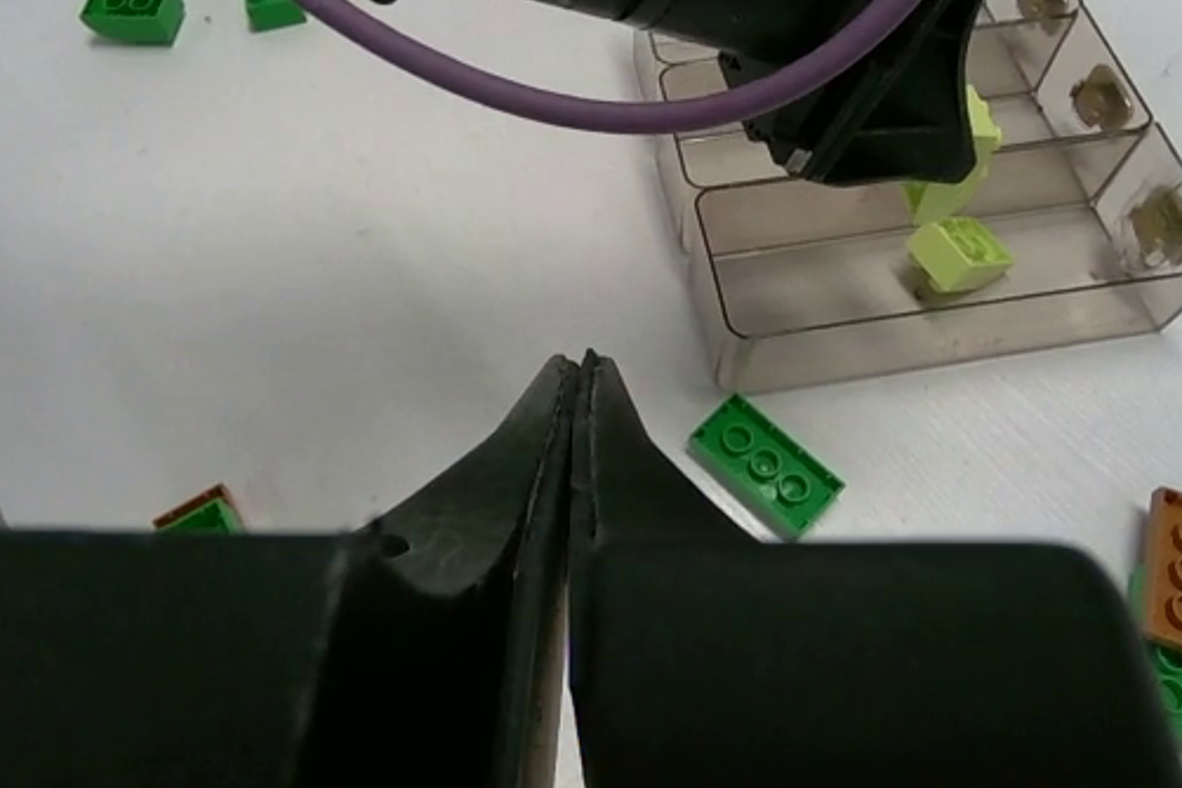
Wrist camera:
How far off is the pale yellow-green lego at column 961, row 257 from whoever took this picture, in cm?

It's roughly 42.9 cm from the lens.

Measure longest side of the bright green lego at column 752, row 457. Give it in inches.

I make the bright green lego at column 752, row 457 about 2.5 in.

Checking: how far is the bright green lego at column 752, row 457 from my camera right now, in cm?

Around 40.6 cm.

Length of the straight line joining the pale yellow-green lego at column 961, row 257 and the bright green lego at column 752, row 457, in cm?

13.6 cm

